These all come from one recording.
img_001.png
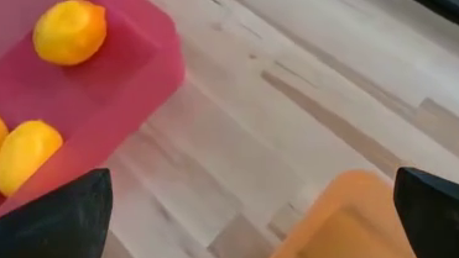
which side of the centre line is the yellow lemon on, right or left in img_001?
Left
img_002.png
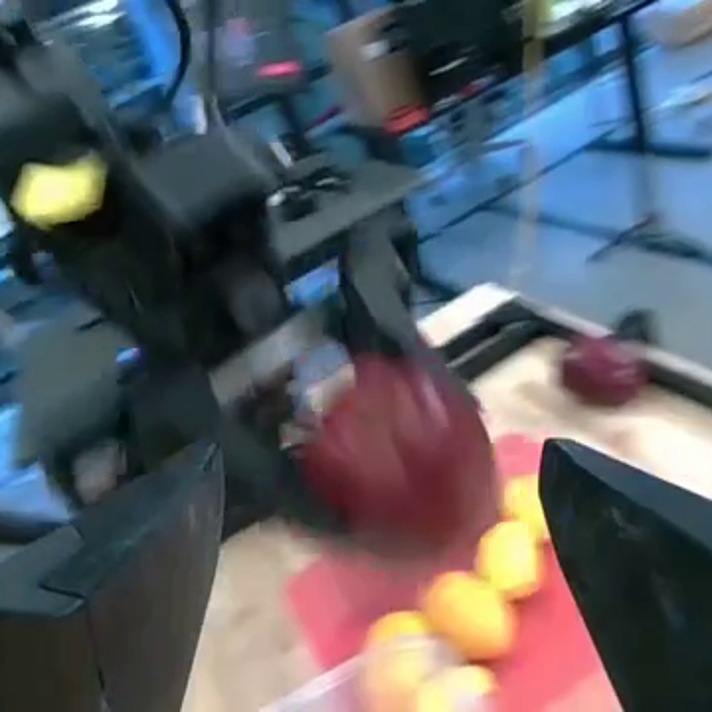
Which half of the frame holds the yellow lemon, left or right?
Right
